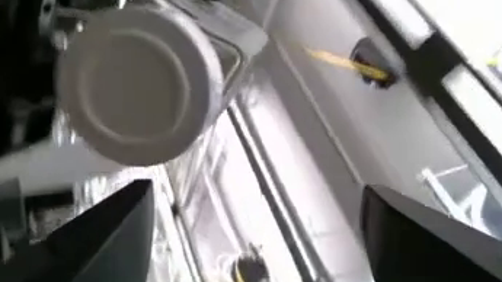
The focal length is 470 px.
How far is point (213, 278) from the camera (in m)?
4.407
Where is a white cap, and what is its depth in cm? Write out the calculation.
Location: (138, 87)
Edges: (87, 141), (193, 21)
Apparent size = sqrt((193 - 87)**2 + (141 - 21)**2) = 160 px
Physical size ~ 4.4 cm
Distance = focal length * physical size / apparent size = 470 * 4.4 / 160 = 12.9 cm
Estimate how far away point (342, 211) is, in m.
3.072
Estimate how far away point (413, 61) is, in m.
1.397
